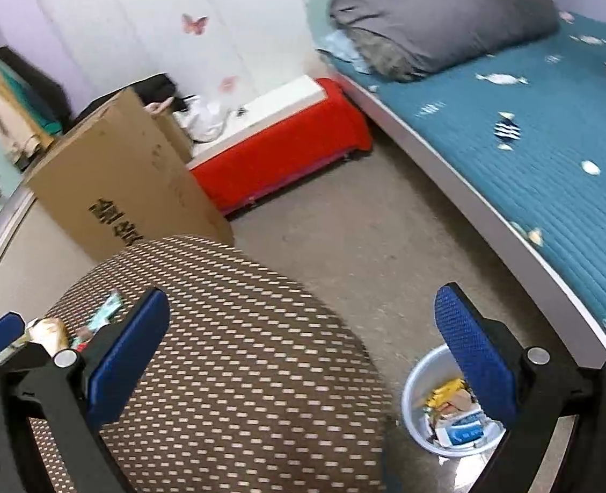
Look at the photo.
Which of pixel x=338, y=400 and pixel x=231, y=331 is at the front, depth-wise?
Pixel x=338, y=400
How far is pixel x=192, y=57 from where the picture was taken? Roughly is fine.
134 centimetres
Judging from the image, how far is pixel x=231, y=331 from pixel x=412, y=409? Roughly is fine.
51 centimetres
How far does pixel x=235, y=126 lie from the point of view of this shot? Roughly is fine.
141 centimetres
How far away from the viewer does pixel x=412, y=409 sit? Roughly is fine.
62 centimetres
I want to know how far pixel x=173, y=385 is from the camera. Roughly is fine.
28 centimetres
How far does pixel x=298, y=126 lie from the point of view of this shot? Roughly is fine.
134 centimetres
